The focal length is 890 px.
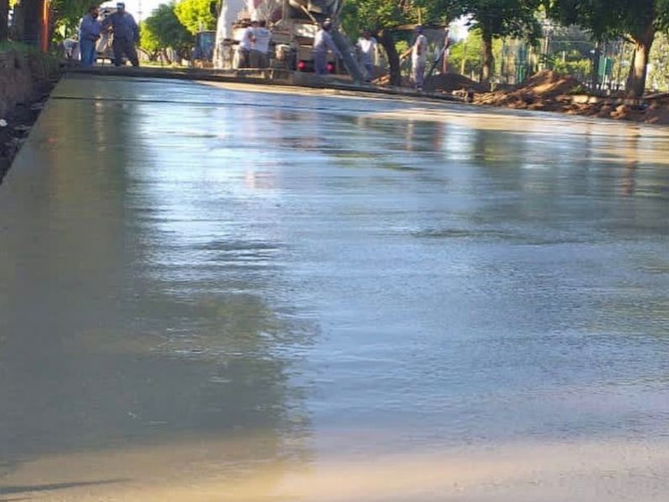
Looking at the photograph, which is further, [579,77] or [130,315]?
[579,77]

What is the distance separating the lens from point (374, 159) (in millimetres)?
6816

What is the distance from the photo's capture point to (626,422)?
212 centimetres

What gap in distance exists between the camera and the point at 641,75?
22.7 meters

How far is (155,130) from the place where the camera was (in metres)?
7.90

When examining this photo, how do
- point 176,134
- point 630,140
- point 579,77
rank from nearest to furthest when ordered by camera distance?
point 176,134 → point 630,140 → point 579,77

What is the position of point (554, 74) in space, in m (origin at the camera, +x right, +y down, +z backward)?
(6.95, -5.58, -27.92)

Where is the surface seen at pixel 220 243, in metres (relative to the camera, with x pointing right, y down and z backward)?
(-0.48, -0.03, -3.76)

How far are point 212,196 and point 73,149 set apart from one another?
1786 mm

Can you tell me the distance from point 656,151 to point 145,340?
7378 millimetres

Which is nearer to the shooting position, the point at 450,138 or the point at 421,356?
the point at 421,356

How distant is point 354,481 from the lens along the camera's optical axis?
182cm

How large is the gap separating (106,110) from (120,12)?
1365 cm

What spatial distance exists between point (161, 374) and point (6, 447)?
486mm

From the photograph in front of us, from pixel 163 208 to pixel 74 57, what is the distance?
28.7 metres

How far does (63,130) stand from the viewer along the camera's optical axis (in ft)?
23.5

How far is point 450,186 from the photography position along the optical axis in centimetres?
556

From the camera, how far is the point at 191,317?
2771 mm

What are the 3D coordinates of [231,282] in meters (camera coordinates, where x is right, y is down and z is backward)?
(-0.37, 0.11, -3.16)

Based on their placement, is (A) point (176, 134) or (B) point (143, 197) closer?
(B) point (143, 197)

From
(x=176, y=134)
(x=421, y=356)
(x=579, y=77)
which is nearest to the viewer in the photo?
(x=421, y=356)

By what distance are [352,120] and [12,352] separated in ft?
27.9

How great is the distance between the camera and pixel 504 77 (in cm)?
3946
